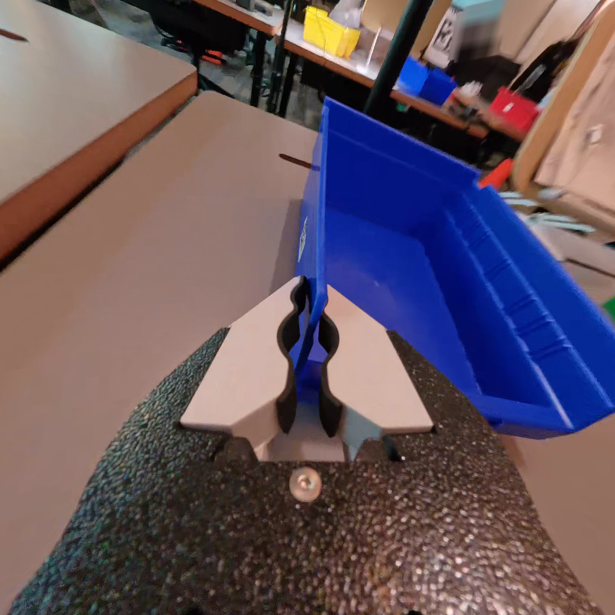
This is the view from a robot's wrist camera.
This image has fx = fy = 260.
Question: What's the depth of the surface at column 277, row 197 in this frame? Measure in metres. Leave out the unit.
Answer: 0.330

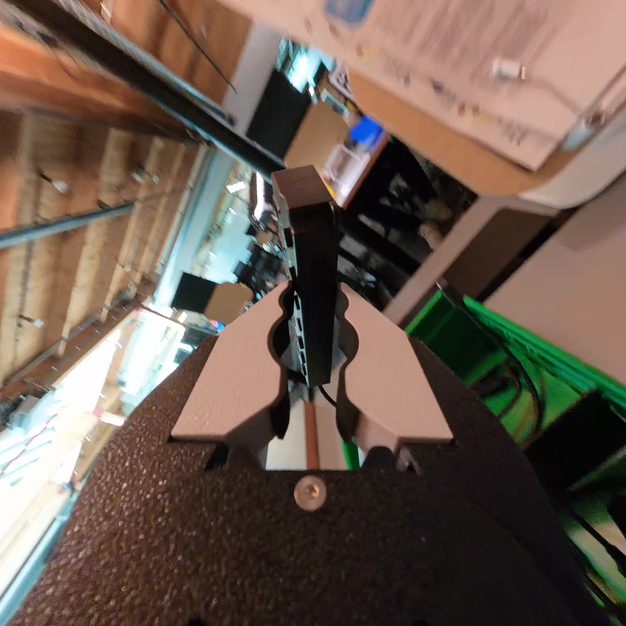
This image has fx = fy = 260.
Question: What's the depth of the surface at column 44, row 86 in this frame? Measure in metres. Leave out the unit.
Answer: 2.008

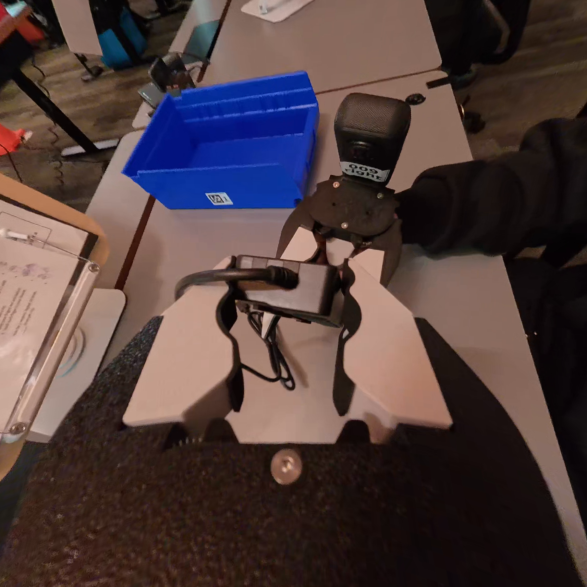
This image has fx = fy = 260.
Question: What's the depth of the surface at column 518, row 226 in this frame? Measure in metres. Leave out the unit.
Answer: 0.307

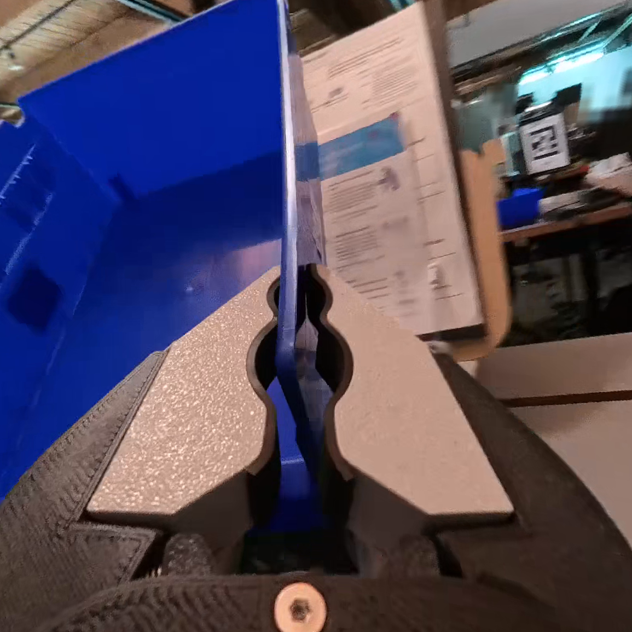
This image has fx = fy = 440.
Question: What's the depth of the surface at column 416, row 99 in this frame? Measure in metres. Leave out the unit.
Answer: 0.524

